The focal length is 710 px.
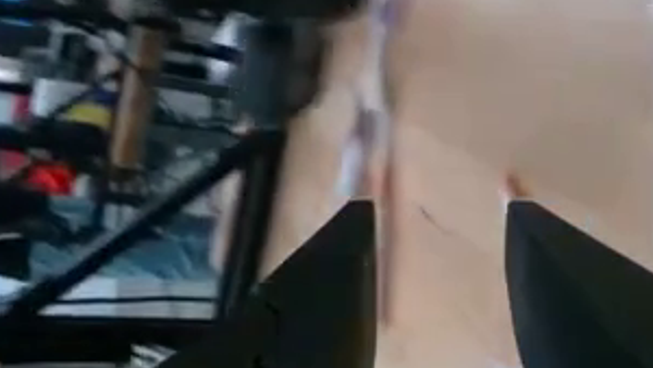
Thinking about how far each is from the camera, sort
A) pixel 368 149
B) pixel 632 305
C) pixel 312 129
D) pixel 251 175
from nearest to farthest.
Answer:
pixel 632 305
pixel 368 149
pixel 312 129
pixel 251 175

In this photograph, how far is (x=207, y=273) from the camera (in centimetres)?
86.8

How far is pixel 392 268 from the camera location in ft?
1.598

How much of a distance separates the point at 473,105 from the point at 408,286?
12.8 cm

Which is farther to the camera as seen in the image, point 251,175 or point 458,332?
point 251,175

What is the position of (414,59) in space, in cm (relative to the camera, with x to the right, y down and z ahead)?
(6.2, -8.7, 48.6)

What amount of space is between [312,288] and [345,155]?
1.647ft

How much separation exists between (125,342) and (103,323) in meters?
0.029

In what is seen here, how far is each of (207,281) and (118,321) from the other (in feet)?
0.521

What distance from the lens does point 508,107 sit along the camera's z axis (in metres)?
0.383

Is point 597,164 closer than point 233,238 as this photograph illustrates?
Yes

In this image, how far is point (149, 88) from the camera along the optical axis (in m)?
1.878

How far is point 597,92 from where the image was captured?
31.9cm

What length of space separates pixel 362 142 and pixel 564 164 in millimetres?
230

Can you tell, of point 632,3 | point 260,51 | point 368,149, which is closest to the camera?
point 260,51

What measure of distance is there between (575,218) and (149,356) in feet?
1.674

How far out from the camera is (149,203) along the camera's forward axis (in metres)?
0.698

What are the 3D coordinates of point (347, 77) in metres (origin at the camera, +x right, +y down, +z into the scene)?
(0.018, -0.090, 0.590)

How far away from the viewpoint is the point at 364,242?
90 mm

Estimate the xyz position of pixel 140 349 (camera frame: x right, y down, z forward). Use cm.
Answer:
(-17.9, 15.9, 72.3)

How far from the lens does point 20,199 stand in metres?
2.146

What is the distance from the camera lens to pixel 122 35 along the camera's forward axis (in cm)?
192.6

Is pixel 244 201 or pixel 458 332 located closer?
pixel 458 332
